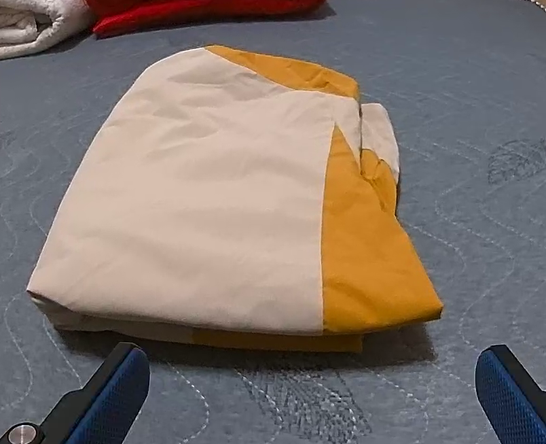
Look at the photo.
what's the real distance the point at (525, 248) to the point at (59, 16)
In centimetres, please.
106.0 centimetres.
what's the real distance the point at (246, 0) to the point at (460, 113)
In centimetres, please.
60.2 centimetres.
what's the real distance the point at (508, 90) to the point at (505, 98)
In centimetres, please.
3.6 centimetres.
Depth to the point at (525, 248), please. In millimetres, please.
352 millimetres.
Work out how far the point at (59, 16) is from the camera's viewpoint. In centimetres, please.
84.5 centimetres.
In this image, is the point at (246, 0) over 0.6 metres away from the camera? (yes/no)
Yes.
